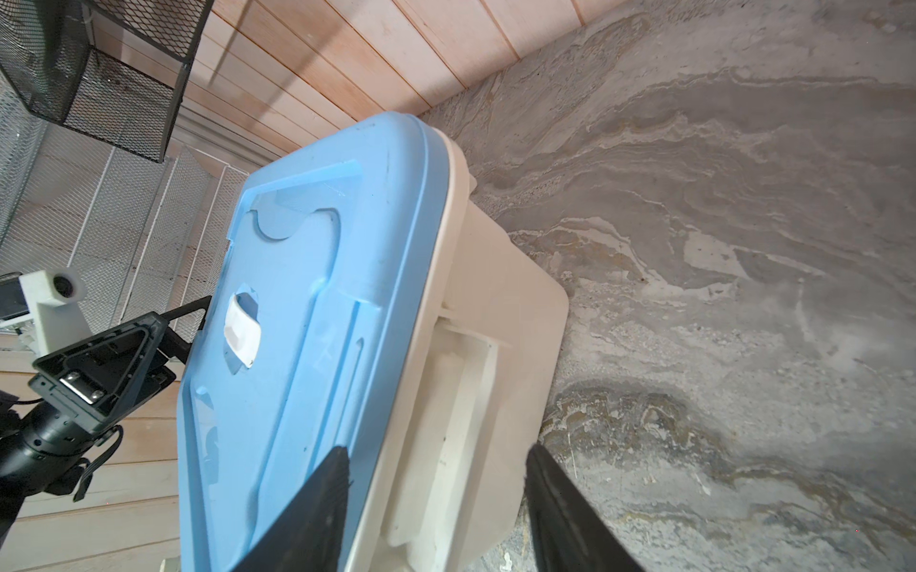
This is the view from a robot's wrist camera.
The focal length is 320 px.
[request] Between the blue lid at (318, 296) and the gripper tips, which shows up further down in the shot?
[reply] The gripper tips are further down in the shot.
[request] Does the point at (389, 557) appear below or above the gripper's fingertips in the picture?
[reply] The point at (389, 557) appears below the gripper's fingertips in the picture.
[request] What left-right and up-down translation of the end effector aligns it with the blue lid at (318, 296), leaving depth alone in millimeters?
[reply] 51 millimetres left and 17 millimetres up.
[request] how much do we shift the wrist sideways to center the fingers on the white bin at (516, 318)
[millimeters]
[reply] For the white bin at (516, 318): 48 millimetres right.
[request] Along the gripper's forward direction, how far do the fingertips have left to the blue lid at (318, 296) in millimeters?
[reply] Looks like 63 millimetres.
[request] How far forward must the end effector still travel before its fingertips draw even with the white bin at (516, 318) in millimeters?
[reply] 93 millimetres or so.
